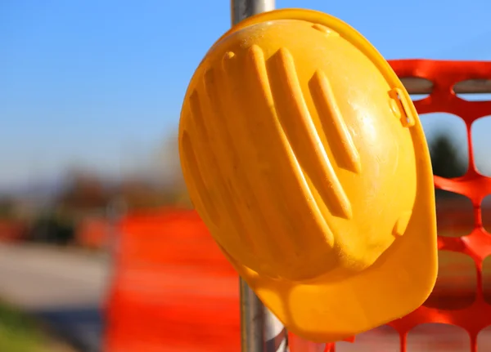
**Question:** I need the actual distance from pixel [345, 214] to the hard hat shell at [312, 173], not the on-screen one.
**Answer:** Roughly 4.4 centimeters.

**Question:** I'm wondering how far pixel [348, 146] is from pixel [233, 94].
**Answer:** Roughly 10.1 centimeters.

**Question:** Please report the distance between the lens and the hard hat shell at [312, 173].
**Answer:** Roughly 66.0 centimeters.

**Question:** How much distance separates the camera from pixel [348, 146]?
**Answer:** Roughly 65.9 centimeters.

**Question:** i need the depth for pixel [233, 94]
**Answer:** Roughly 67.7 centimeters.

